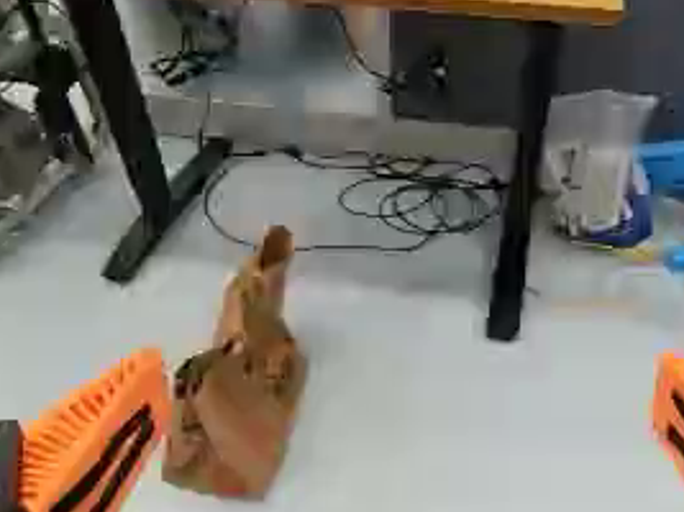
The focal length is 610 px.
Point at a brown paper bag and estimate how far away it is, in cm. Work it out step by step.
Position in the image: (236, 387)
Opposite edges: (210, 492), (280, 229)
Apparent size = sqrt((280 - 210)**2 + (492 - 229)**2) = 272 px
True size ~ 45.0 cm
Distance from the camera = focal length * true size / apparent size = 610 * 45.0 / 272 = 100.9 cm
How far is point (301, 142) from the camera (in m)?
1.80
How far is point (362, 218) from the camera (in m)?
1.58
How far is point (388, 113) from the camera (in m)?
1.70
